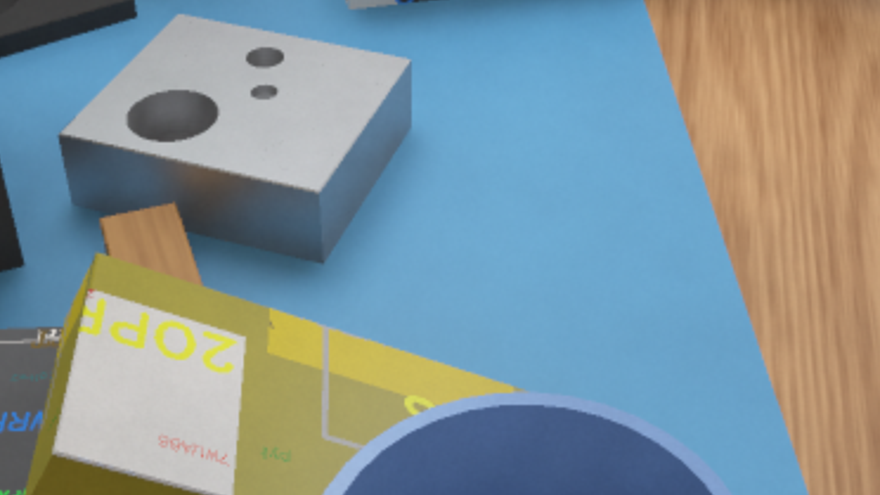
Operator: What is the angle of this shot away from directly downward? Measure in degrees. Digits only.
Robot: 50
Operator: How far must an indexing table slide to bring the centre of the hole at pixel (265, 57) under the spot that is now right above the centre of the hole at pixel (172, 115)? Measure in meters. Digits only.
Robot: 0.041
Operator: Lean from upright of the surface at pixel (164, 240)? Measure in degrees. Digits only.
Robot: 90
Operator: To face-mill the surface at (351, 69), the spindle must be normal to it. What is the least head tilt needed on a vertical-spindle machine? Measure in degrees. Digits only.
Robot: 0
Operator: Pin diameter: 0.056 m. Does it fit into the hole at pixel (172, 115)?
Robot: No.
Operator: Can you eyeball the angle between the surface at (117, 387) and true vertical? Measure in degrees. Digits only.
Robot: 63
